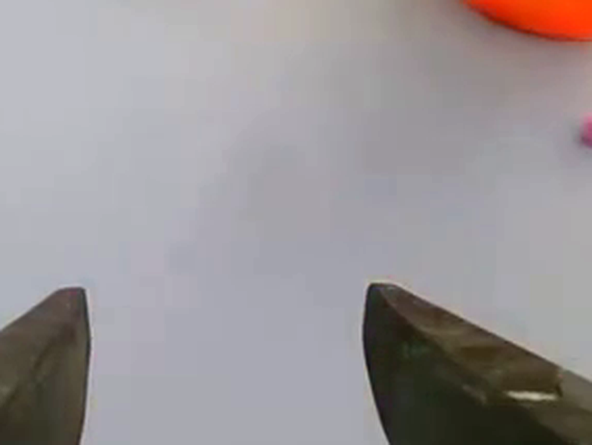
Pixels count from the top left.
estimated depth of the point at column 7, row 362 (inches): 2.9
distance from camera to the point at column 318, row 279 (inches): 9.3
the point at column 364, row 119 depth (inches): 11.5
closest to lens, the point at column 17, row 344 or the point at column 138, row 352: point at column 17, row 344
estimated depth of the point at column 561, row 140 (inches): 12.2
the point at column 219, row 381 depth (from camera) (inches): 8.0
